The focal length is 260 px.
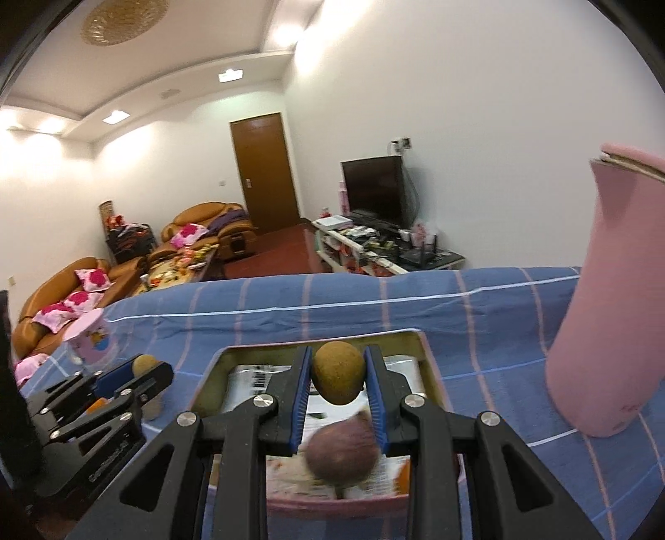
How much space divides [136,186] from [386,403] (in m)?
4.814

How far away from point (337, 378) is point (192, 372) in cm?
26.1

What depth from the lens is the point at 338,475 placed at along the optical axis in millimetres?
123

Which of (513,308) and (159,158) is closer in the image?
(513,308)

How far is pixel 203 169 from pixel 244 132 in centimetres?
93.0

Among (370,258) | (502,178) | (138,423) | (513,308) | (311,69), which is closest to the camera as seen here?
(138,423)

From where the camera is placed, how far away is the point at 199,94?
2.915 metres

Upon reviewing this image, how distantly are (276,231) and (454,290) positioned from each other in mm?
4314

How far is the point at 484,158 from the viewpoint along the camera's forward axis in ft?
2.983

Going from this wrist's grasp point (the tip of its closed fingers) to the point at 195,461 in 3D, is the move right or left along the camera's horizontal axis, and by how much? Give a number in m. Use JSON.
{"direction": "left", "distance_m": 0.040}

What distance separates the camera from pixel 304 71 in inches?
93.23

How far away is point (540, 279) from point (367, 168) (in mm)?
1606

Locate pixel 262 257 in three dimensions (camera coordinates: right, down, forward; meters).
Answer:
(-0.940, -0.369, 3.210)

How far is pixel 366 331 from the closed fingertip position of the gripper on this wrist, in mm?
141

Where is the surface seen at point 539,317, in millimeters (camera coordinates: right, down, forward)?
(228, 35, 217)

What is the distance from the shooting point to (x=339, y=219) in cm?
220.8

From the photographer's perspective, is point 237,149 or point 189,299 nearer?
point 189,299

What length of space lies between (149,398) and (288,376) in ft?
0.379

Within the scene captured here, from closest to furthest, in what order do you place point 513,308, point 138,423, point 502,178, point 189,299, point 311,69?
point 138,423
point 513,308
point 189,299
point 502,178
point 311,69

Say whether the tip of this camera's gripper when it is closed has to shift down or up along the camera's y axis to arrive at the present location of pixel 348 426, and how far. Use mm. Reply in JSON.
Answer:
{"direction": "down", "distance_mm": 53}

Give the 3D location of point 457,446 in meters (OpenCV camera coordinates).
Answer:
(0.038, 0.049, 0.061)

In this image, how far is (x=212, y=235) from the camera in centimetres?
316.8

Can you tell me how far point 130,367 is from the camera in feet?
0.474

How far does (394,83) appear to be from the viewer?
1208mm

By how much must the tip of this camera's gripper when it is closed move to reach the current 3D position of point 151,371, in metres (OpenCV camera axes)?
(-0.128, 0.023, 0.006)

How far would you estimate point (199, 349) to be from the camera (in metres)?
0.304
